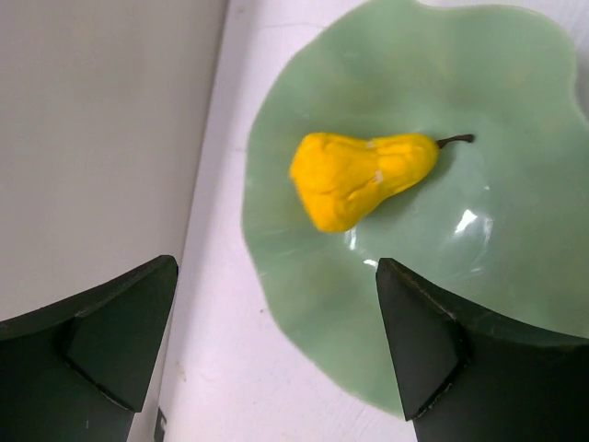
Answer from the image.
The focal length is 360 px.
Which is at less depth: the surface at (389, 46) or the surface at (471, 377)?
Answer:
It looks like the surface at (471, 377) is nearer.
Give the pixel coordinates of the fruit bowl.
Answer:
(502, 101)
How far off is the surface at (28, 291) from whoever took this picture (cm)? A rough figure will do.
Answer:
Close to 39 cm.
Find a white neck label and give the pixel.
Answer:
I'd need a view that shows the white neck label, and this one doesn't.
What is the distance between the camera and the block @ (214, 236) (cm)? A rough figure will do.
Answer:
I'd need a view that shows the block, and this one doesn't.
